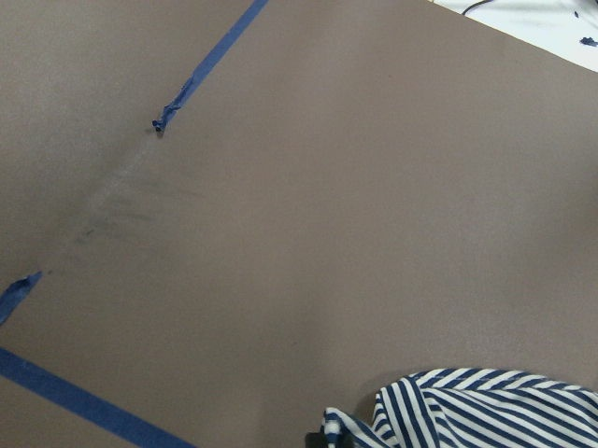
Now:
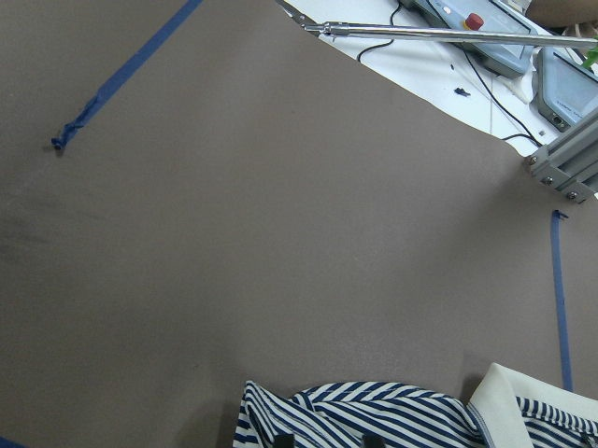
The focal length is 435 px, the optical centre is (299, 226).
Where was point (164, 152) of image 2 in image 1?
[258, 127]
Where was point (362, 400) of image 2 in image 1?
[478, 389]
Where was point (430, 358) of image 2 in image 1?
[561, 345]
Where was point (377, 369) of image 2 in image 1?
[496, 354]
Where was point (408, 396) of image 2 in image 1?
[535, 387]
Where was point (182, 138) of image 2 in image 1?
[275, 112]
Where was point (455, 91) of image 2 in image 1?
[581, 41]
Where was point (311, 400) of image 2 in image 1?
[419, 386]
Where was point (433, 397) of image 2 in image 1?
[566, 389]
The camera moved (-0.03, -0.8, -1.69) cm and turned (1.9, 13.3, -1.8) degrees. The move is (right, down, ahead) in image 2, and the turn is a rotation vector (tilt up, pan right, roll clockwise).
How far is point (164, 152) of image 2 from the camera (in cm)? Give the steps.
In image 1: (258, 127)
Lens distortion: small
Corrected for the turn = (258, 127) rotated by (-1.9, -13.3, 1.8) degrees = (156, 135)
Disparity in y = 135 - 152 = -17 px
Pixels from centre = 135 - 226 = -91 px
Depth = (focal length * move down - pixels from centre * move ahead) / disparity = (435 * (-0.8) - (-91) * (-1.69)) / (-17) = (-348 - 153.79) / (-17) = -501.79 / (-17) = 29.5 cm
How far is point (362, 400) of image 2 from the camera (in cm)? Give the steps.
In image 1: (478, 389)
Lens distortion: small
Corrected for the turn = (478, 389) rotated by (-1.9, -13.3, 1.8) degrees = (365, 399)
Disparity in x = 365 - 362 = 3 px, too small to triangulate
Depth: about 25.7 cm
